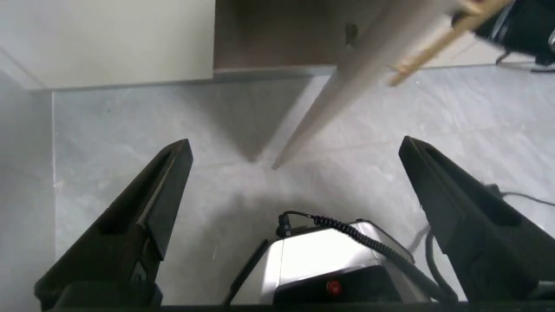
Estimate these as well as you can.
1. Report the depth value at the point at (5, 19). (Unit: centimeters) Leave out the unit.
46.7
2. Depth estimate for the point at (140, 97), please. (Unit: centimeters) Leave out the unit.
83.1
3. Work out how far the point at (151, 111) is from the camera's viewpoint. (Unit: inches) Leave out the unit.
32.7
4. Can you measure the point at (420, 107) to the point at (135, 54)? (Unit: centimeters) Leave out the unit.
98.4
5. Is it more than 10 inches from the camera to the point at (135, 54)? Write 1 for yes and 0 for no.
1
